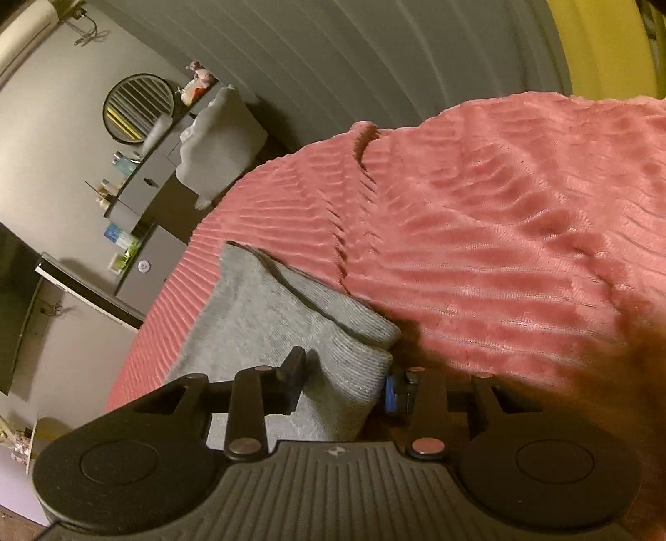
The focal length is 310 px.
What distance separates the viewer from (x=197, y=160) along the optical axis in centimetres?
114.3

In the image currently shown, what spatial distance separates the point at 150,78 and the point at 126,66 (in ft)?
0.685

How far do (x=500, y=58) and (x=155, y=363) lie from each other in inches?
39.90

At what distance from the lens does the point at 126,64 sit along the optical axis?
1.225 meters

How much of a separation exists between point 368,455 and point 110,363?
2.281 m

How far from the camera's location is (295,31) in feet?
2.650

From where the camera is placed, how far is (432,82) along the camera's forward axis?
2.564 ft

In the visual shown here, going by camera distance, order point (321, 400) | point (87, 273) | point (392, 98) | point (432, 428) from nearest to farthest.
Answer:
1. point (432, 428)
2. point (321, 400)
3. point (392, 98)
4. point (87, 273)

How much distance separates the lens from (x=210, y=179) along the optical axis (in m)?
1.241

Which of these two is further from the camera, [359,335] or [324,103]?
[324,103]

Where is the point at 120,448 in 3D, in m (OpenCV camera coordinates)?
(-0.045, 0.034, 0.046)

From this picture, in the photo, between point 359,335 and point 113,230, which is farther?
point 113,230

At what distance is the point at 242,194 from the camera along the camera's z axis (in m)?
0.446

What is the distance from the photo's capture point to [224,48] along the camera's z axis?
41.60 inches

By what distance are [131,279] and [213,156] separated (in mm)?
706

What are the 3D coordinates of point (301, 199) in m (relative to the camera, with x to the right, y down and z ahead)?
(-0.034, -0.079, 0.280)

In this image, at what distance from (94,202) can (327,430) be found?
1.956 meters

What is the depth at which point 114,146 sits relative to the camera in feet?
4.398

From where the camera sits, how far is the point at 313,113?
1.293 meters

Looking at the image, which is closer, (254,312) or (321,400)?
(321,400)

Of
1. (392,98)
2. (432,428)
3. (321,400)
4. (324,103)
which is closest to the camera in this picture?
(432,428)

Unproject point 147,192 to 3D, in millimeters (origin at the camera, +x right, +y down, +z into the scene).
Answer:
(-911, -444, 1228)

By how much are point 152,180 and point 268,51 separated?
801 millimetres
